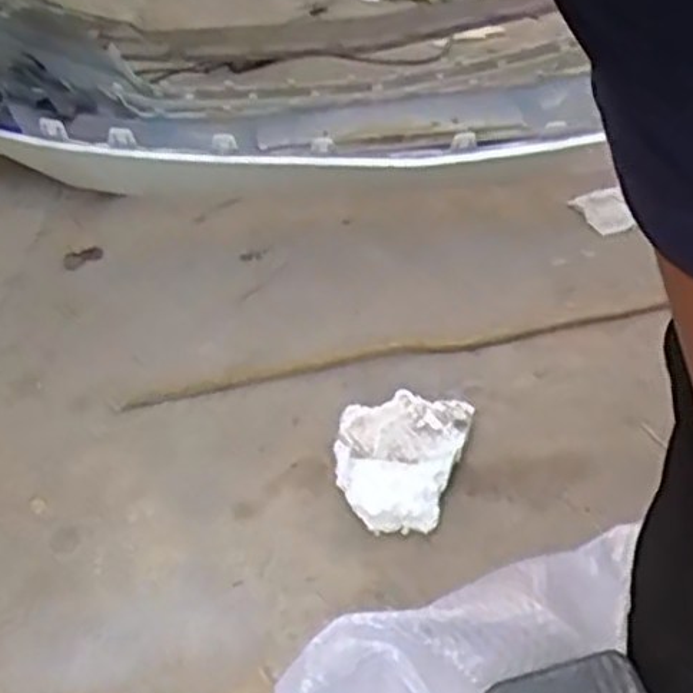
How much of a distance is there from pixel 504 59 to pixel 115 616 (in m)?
1.251

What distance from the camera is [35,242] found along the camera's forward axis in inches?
53.35

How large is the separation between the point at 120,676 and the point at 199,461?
252 mm

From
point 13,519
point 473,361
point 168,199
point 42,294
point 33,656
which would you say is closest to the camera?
point 33,656

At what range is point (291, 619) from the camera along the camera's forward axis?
83.3cm

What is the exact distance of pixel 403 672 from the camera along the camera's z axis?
27.43 inches

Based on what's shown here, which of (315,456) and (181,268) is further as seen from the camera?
(181,268)

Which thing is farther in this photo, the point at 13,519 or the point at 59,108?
the point at 59,108

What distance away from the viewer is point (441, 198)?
1.396 metres

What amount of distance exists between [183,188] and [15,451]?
59.2cm

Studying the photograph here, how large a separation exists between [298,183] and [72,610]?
785mm

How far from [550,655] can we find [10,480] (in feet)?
1.860

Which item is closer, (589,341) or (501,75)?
(589,341)

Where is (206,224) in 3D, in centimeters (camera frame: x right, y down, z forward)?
(-20.7, -18.2, 142.3)

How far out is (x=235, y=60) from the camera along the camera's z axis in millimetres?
1775

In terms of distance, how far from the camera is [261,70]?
1.736 metres

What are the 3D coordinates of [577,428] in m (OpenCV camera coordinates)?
(0.247, 0.088, 1.043)

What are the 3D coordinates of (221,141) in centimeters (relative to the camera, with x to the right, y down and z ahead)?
(-17.4, -28.6, 133.6)

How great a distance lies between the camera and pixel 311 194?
55.58 inches

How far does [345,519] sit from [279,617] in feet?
0.438

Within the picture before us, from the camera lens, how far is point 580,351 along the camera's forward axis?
3.794ft

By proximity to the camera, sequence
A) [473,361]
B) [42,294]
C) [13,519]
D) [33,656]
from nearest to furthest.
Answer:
[33,656] < [13,519] < [473,361] < [42,294]

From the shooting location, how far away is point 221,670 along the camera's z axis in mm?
801
